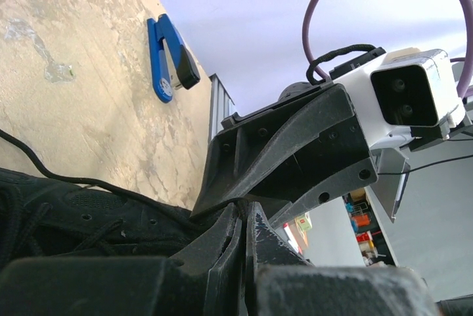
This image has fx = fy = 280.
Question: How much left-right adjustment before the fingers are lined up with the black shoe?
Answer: Left: 12.1 centimetres.

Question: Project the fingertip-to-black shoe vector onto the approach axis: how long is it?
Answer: Approx. 0.7 centimetres.

